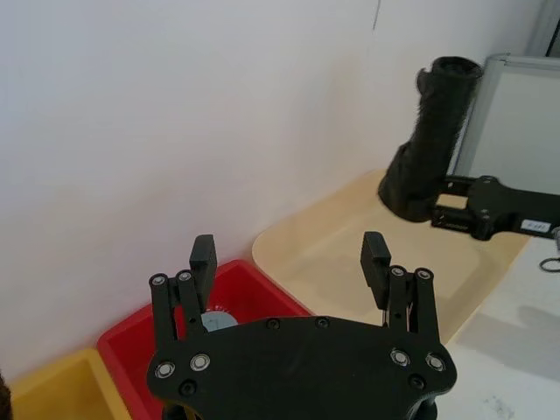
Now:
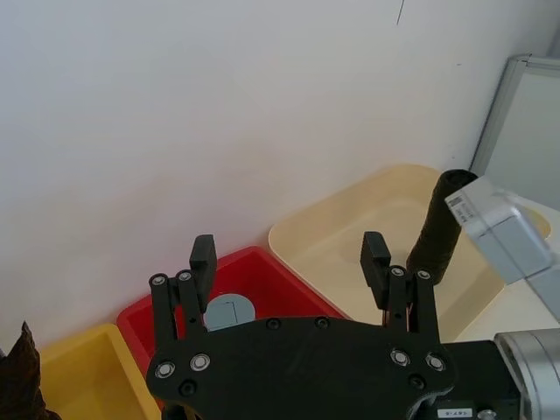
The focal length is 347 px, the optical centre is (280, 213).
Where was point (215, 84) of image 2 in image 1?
[188, 98]
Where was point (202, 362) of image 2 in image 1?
on the gripper
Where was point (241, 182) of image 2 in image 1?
[222, 196]
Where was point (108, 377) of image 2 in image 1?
[89, 405]
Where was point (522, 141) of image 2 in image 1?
[504, 139]
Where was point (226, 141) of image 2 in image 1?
[203, 155]
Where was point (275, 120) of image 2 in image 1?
[253, 131]
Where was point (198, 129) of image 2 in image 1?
[172, 145]
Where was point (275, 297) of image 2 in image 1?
[261, 312]
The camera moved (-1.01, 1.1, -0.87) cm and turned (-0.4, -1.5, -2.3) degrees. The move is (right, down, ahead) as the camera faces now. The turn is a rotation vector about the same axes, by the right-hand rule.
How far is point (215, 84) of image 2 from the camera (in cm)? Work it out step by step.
Same point in image 1: (188, 98)
Lens distortion: small
With the camera's turn undone = (188, 98) rotated by (0.4, 1.5, 2.3) degrees = (202, 93)
Disparity in x = 202 − 215 = -13 px
Pixels from centre = 202 − 280 = -78 px
Depth = (focal length × move right − pixels from centre × move ahead) ÷ disparity = (347 × (-1.01) − (-78) × (-0.87)) ÷ (-13) = (-350.47 − 67.86) ÷ (-13) = -418.33 ÷ (-13) = 32.2 cm
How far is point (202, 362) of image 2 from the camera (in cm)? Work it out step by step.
Same point in image 1: it moves with the camera, so can't triangulate
Depth by eye ≈ 10.2 cm
